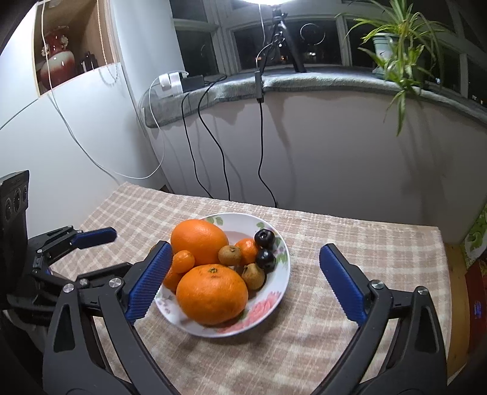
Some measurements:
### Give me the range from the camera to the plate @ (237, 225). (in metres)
Estimated at 0.270 metres.

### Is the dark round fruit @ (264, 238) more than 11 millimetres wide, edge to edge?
yes

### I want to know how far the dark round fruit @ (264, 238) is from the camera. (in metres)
Roughly 0.215 metres from the viewpoint.

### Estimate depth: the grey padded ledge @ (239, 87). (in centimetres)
Close to 36.9 centimetres.

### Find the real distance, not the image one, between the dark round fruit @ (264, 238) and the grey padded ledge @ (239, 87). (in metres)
About 0.328 metres apart.

